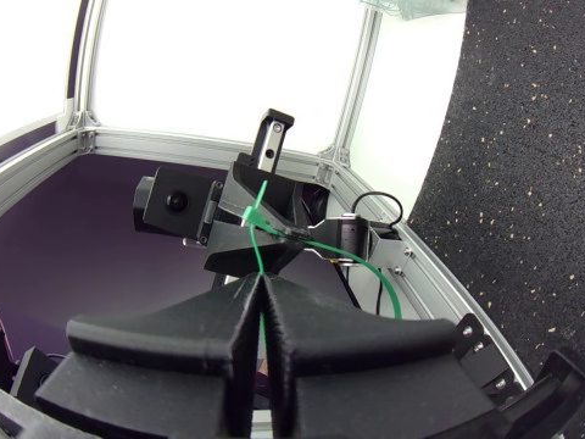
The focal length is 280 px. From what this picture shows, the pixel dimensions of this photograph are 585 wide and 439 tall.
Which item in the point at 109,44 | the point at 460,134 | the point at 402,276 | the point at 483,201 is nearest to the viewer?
the point at 483,201

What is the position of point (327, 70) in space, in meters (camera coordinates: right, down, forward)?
(0.105, -0.411, 0.687)

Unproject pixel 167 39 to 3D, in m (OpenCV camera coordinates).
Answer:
(-0.318, -0.472, 0.560)

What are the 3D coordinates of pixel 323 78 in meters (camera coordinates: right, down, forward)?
(0.094, -0.388, 0.697)

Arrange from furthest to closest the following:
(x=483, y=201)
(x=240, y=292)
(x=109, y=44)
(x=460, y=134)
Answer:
1. (x=109, y=44)
2. (x=460, y=134)
3. (x=483, y=201)
4. (x=240, y=292)

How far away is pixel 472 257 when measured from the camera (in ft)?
1.083

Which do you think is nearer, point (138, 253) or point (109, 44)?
point (109, 44)

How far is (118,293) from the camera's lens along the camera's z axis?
1285 mm

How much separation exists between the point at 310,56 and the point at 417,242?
55.2 centimetres

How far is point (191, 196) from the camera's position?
191mm

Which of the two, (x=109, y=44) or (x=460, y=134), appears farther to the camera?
(x=109, y=44)

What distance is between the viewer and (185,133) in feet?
2.265

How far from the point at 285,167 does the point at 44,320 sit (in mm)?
1447

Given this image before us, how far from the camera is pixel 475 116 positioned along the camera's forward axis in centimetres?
32.8

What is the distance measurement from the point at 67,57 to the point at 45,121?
0.586 feet

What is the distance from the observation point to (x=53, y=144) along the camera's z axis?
17.42 inches

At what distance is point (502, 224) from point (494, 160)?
0.088 meters

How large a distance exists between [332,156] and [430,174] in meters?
0.381

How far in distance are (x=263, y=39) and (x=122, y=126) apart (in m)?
0.461

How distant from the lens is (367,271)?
610 mm

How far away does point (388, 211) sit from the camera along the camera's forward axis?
0.523 metres

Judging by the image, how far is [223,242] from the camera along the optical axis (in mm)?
147

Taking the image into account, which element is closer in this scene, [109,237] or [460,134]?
[460,134]
